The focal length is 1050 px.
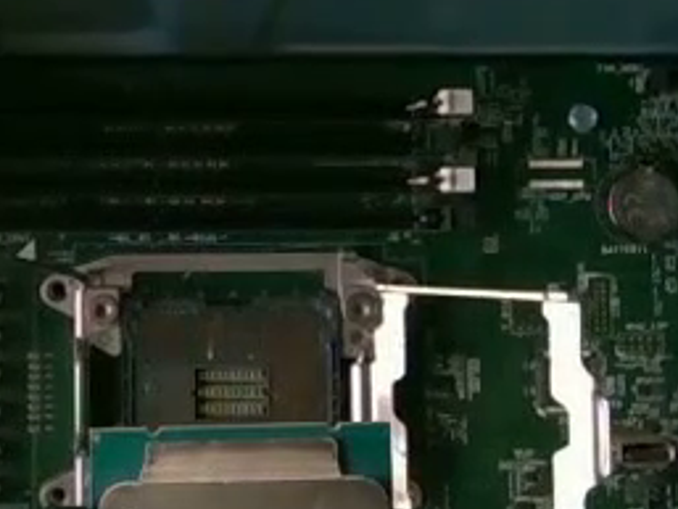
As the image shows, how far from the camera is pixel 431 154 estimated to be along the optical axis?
0.287m

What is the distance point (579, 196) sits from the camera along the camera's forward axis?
11.88 inches

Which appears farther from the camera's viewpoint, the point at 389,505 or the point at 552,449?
the point at 552,449

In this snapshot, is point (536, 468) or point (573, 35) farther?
point (536, 468)

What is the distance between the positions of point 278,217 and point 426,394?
0.206ft

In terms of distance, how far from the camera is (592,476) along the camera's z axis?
24.3 centimetres

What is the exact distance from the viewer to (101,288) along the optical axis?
0.279 m

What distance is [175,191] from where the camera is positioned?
0.284 meters

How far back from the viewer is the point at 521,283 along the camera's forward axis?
0.984 feet

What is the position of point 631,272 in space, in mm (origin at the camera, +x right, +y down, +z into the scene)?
(80, 4, 304)

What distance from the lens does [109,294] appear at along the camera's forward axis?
27.8 centimetres

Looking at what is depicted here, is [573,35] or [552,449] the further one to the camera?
[552,449]

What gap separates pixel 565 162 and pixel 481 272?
0.039 m

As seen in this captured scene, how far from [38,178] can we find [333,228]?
0.082m

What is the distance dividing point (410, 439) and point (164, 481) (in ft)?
0.498

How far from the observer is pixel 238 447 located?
0.533ft

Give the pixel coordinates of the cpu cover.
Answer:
(565, 410)

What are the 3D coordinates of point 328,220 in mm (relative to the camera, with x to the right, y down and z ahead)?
(-3, -10, 290)
